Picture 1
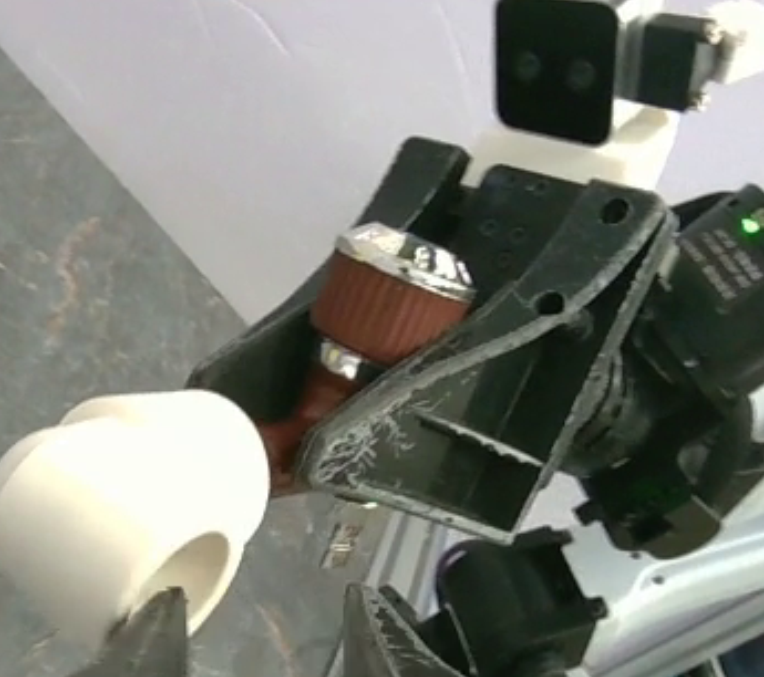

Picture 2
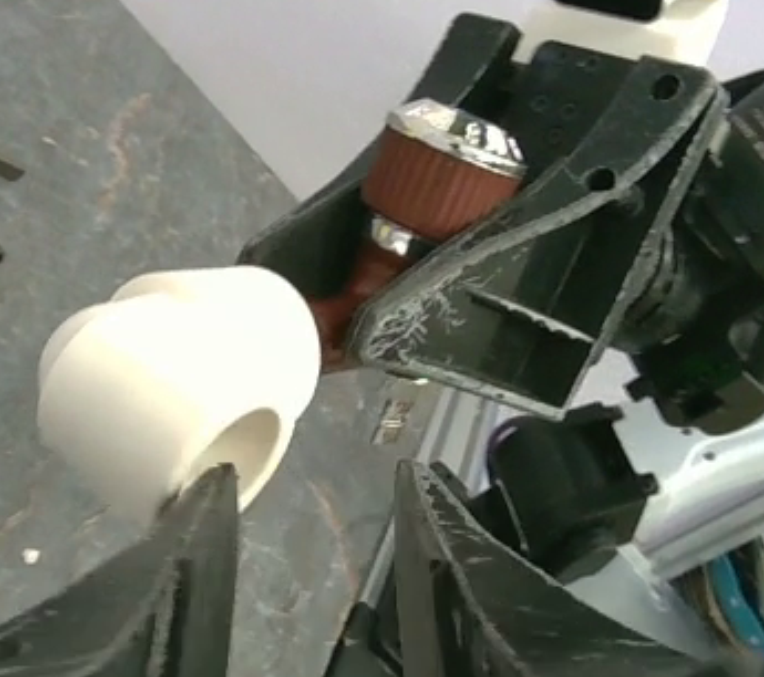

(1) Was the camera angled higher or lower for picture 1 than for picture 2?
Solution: Higher.
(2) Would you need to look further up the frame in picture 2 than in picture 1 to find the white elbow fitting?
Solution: Yes.
